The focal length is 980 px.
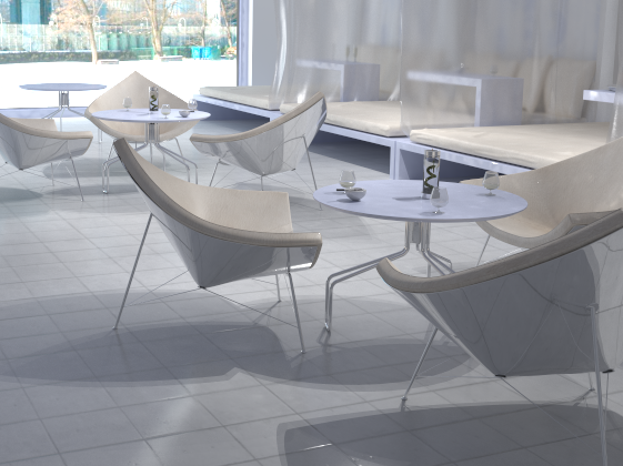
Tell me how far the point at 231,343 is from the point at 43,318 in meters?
0.81

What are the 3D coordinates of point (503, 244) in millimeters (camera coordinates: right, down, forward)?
(1052, 61, 5490)

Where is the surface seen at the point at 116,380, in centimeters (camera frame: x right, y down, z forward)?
(-66, 50, 334)

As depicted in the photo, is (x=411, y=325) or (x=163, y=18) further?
(x=163, y=18)

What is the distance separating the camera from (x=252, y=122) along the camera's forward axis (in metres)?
11.2

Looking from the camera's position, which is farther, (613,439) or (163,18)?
(163,18)

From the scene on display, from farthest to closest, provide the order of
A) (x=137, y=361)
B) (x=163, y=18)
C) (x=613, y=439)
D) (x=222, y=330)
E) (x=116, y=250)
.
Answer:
(x=163, y=18) > (x=116, y=250) > (x=222, y=330) > (x=137, y=361) > (x=613, y=439)

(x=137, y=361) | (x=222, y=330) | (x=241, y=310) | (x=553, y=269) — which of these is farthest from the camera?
(x=241, y=310)

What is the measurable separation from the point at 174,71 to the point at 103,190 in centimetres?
717

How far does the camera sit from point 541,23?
7871 millimetres

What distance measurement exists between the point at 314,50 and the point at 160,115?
3118 millimetres

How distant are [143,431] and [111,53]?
35.6 feet

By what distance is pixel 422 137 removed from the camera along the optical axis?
23.6 ft

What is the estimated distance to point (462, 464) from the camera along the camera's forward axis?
111 inches

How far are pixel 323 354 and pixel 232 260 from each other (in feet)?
1.63

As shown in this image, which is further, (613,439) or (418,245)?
(418,245)

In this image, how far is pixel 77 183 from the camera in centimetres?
705

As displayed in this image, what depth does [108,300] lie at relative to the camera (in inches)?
167

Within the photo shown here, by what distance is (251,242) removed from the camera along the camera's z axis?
3423 mm

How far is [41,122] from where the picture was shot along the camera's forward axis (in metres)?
6.88

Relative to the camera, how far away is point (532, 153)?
20.3ft

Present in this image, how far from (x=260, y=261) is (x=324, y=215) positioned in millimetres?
2625

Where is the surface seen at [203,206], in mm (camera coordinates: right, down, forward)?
(-456, -110, 4150)
